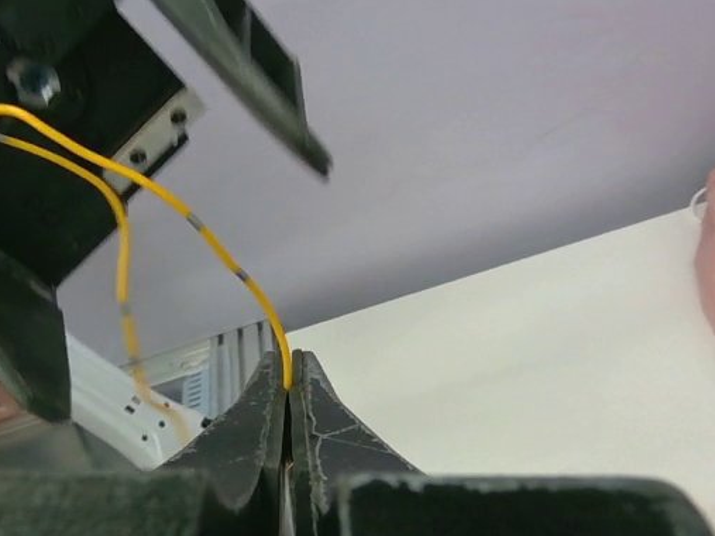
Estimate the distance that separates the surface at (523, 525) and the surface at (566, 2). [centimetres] about 74 centimetres
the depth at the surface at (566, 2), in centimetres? about 67 centimetres
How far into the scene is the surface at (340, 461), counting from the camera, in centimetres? about 8 centimetres
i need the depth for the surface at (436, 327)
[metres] about 0.76 metres
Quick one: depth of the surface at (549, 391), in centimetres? about 65 centimetres
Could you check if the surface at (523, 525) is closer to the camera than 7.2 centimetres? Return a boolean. true
